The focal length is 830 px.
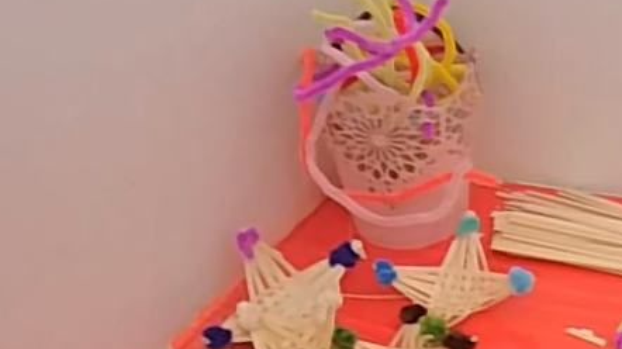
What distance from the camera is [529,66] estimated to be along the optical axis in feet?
2.310

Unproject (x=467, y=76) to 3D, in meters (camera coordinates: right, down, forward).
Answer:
(0.112, -0.070, 0.580)

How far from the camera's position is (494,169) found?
2.361 feet

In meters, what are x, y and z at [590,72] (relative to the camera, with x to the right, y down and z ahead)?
(0.243, -0.089, 0.694)

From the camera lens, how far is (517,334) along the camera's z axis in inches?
21.14

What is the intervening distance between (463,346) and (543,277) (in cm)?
9.2

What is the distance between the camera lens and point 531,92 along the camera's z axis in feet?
2.328

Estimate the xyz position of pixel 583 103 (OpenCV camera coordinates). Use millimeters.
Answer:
(239, -62, 701)

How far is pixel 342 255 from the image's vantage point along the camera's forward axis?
600mm

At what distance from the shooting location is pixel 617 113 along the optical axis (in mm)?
696

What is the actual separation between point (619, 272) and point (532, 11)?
24.9cm

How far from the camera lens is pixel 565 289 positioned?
556 mm

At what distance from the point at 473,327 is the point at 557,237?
0.104 m

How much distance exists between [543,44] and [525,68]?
26mm

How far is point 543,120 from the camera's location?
0.711 m

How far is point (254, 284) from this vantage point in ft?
1.960

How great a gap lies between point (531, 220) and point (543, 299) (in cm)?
7.9
